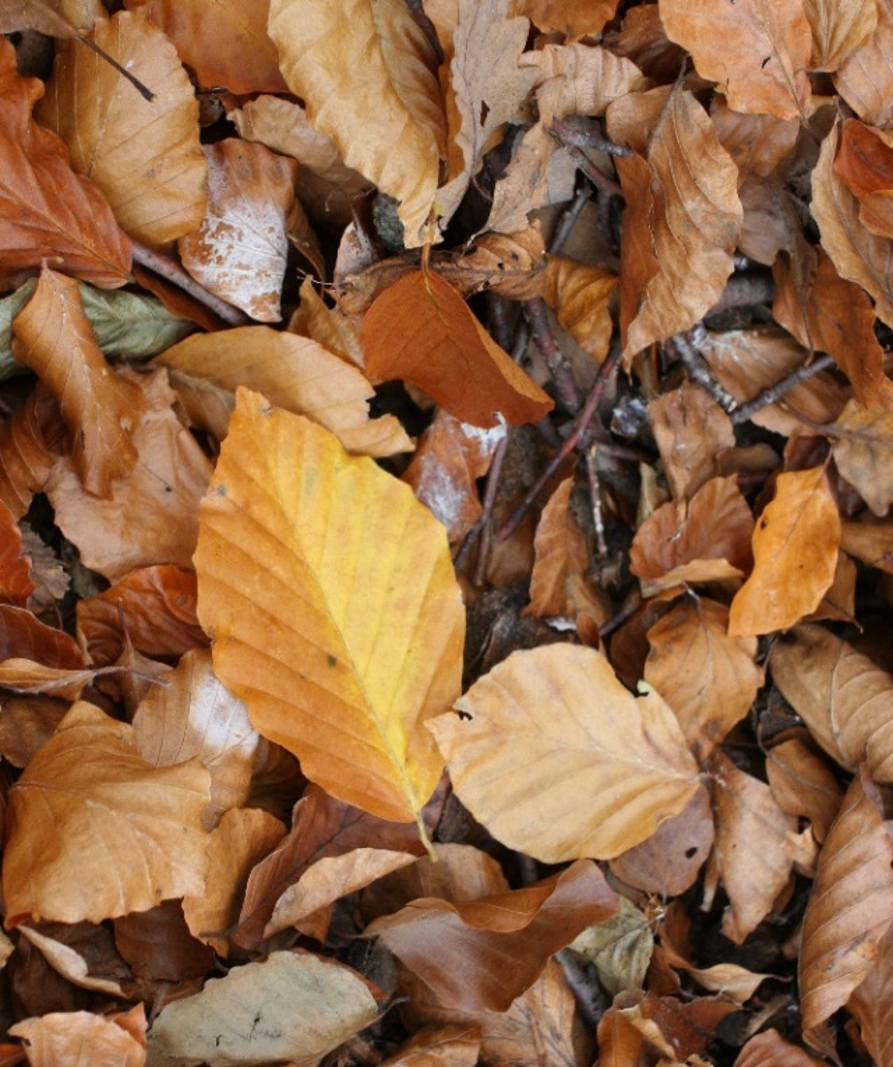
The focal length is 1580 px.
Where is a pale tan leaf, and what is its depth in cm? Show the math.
Position in the image: (684, 223)
Edge pixels: (670, 335), (692, 95)
Span in pixels = sqrt((692 - 670)^2 + (335 - 95)^2) = 241 px
Real span: about 4.3 cm
Distance = focal length * real span / span in pixels = 1580 * 4.3 / 241 = 28.2 cm
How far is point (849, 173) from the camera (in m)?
0.283
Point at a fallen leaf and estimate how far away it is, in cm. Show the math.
Position in the image: (564, 756)
Edge pixels: (433, 720), (692, 792)
Span in pixels = sqrt((692 - 433)^2 + (792 - 720)^2) = 269 px
Real span: about 4.9 cm
Distance = focal length * real span / span in pixels = 1580 * 4.9 / 269 = 28.8 cm
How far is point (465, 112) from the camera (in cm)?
26.8
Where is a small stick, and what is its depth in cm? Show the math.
Position in the image: (569, 440)
Edge pixels: (504, 540), (621, 349)
Span in pixels = sqrt((621 - 504)^2 + (540 - 349)^2) = 224 px
Real span: about 4.4 cm
Distance = focal length * real span / span in pixels = 1580 * 4.4 / 224 = 31.0 cm
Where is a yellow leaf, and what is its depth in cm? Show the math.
Position in the image: (329, 607)
Edge pixels: (246, 389), (405, 820)
Span in pixels = sqrt((405 - 246)^2 + (820 - 389)^2) = 459 px
Real span: about 8.0 cm
Distance = focal length * real span / span in pixels = 1580 * 8.0 / 459 = 27.5 cm
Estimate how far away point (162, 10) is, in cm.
27.5
